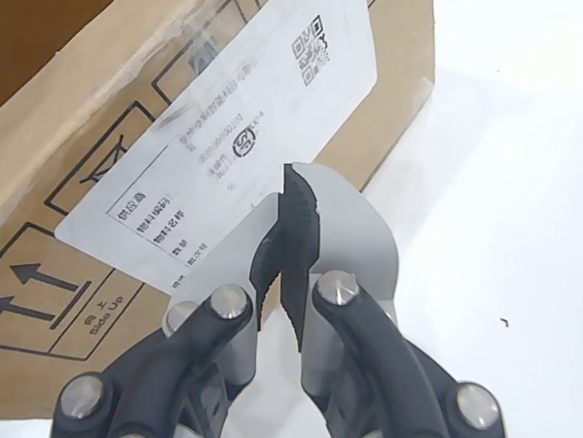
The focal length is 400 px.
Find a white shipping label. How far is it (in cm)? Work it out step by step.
Location: (253, 105)
Edges: (114, 267), (366, 0)
Span in the image = √((366 - 114)² + (267 - 0)²) = 367 px
Physical span ≈ 12.9 cm
Depth = focal length × physical span / span in the image = 400 × 12.9 / 367 = 14.1 cm
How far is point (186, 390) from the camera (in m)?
0.070
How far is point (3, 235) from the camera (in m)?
0.091
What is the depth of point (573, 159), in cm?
20.6
